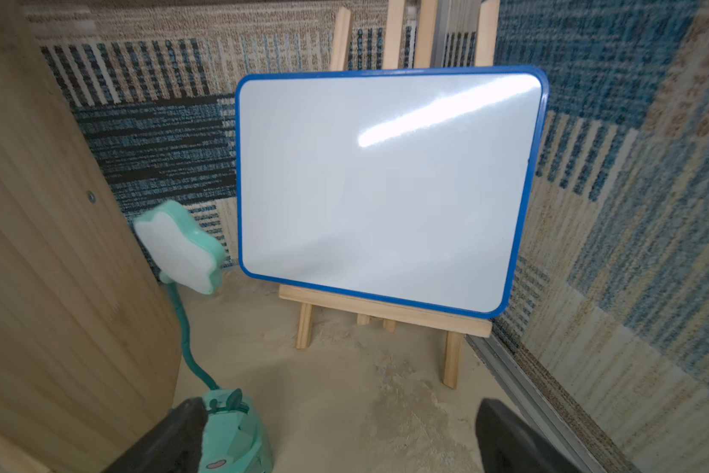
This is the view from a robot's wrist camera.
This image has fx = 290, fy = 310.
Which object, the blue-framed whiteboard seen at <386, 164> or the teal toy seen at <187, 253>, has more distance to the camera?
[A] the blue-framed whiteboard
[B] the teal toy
[A] the blue-framed whiteboard
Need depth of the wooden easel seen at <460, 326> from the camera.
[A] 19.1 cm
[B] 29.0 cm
[B] 29.0 cm
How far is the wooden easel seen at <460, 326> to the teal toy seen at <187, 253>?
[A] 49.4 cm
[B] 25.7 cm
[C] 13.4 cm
[B] 25.7 cm
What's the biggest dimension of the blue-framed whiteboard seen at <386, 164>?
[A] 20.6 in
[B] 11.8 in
[B] 11.8 in
